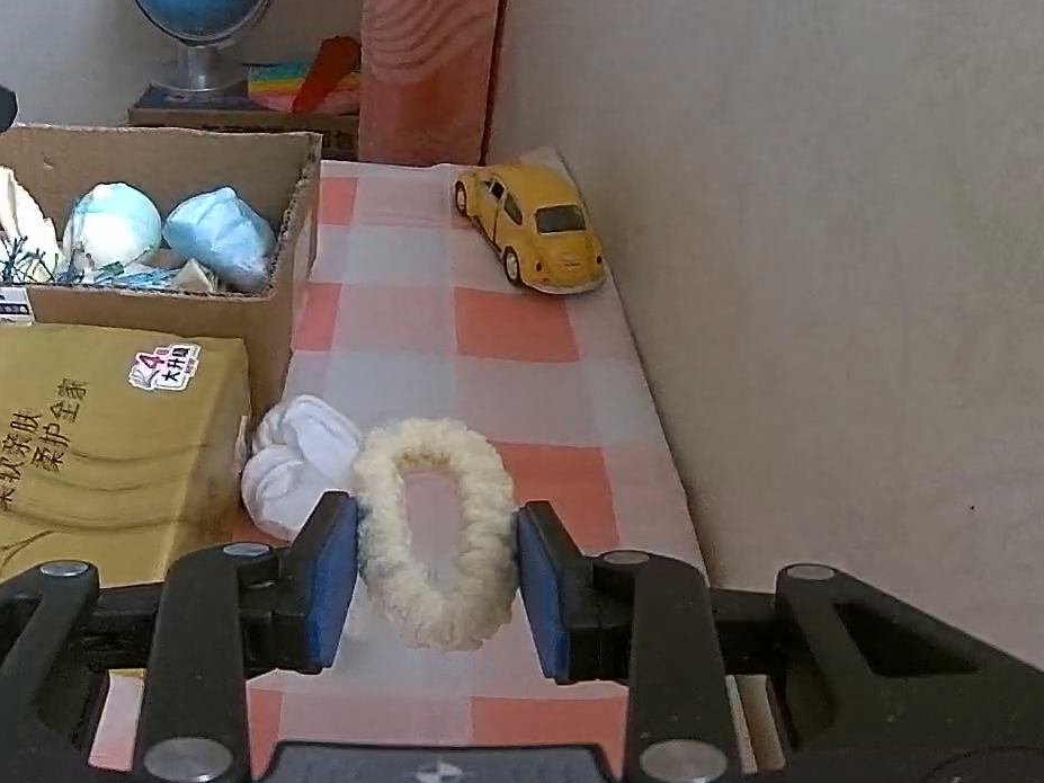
Which of the cream scrunchie or the yellow toy car has the larger y coordinate if y increases upward in the image?

the yellow toy car

Suppose you skip the cream scrunchie except when it is nearer the camera than the yellow toy car. Do you skip the cream scrunchie?

no

Which is safer from a crop that removes the top part of the photo, the yellow toy car or the cream scrunchie?

the cream scrunchie

Using a heat-style depth colormap where near is light and far is dark, would the yellow toy car or the cream scrunchie be the lighter patch? Answer the cream scrunchie or the yellow toy car.

the cream scrunchie

